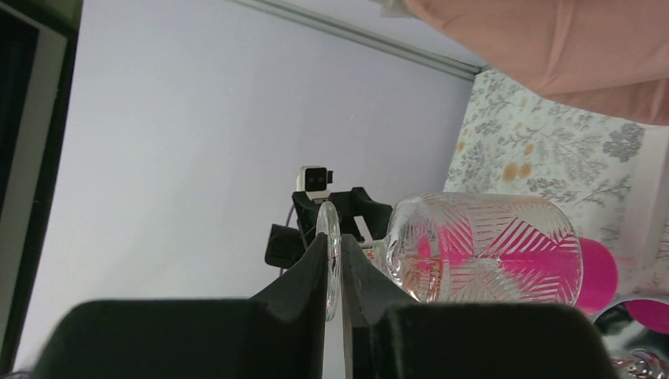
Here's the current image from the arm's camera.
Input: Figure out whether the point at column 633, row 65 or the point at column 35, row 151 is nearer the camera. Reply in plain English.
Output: The point at column 633, row 65, it seems.
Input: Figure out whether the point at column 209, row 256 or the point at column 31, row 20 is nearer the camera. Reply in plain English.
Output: The point at column 209, row 256, it seems.
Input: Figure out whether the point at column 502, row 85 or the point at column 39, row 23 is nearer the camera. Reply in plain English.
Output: The point at column 502, row 85, it seems.
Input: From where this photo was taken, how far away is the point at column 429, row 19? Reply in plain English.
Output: 28.3 cm or so.
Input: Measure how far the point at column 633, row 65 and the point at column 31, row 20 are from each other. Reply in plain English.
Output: The distance is about 267.3 cm.
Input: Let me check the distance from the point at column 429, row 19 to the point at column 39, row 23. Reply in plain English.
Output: Around 255.8 cm, point to point.
